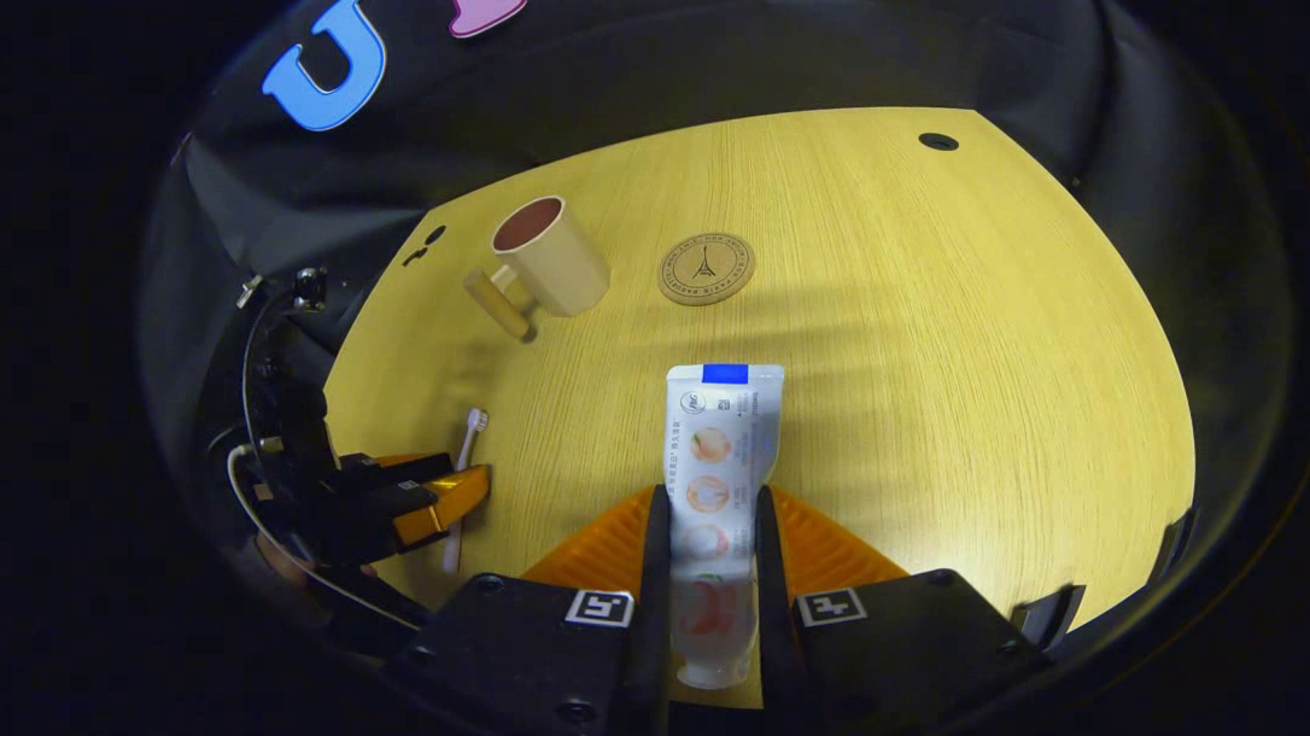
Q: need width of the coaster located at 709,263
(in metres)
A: Roughly 0.09 m
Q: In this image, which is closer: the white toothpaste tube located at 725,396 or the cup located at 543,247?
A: The white toothpaste tube
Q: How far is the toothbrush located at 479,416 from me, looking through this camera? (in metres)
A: Roughly 0.30 m
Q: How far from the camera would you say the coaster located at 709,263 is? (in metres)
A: Roughly 0.35 m
